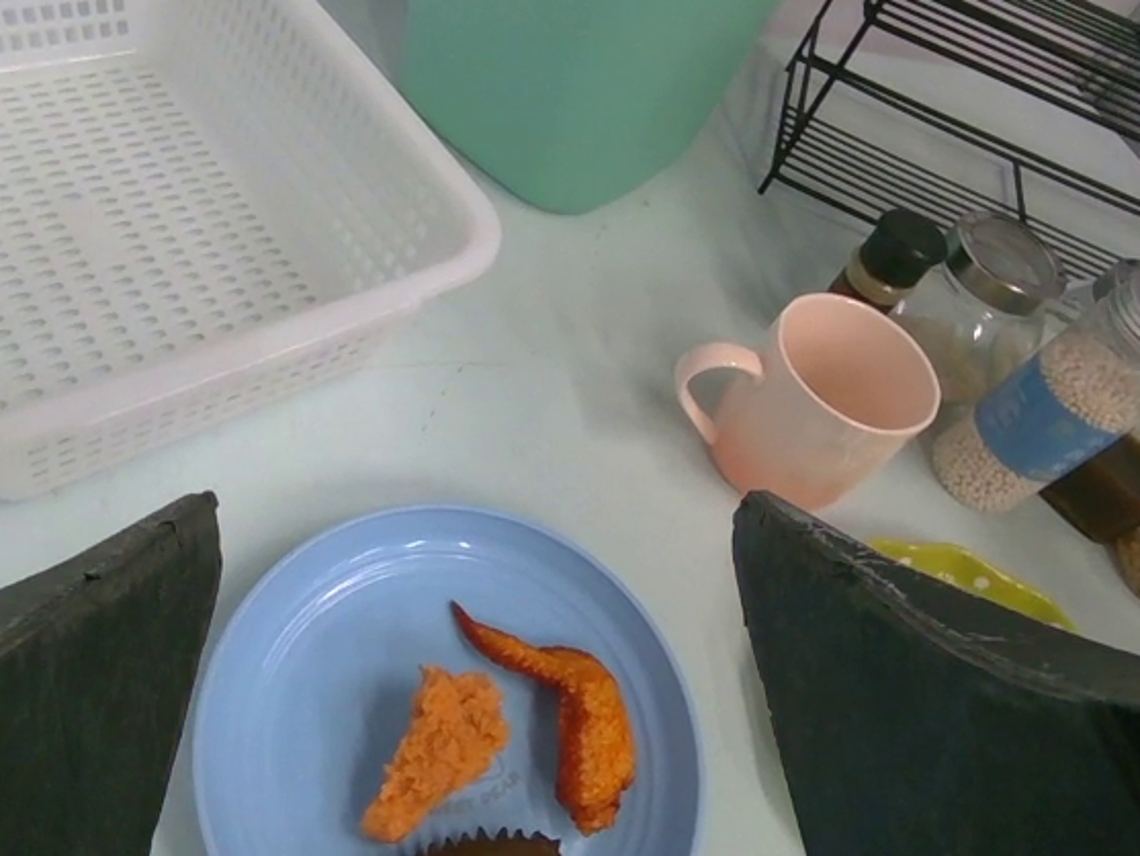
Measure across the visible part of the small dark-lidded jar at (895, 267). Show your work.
Physical span ~ 3.6 cm
Endpoints: (862, 243), (917, 283)
Span in pixels = sqrt((917 - 862)**2 + (283 - 243)**2) = 68 px
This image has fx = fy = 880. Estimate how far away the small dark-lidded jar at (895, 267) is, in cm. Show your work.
Depth = focal length * physical span / span in pixels = 880 * 3.6 / 68 = 46.6 cm
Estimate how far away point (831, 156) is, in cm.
70.0
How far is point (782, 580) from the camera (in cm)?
12.5
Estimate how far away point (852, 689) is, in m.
0.102
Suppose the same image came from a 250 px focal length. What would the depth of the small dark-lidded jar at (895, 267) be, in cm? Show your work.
Depth = focal length * physical span / span in pixels = 250 * 3.6 / 68 = 13.2 cm
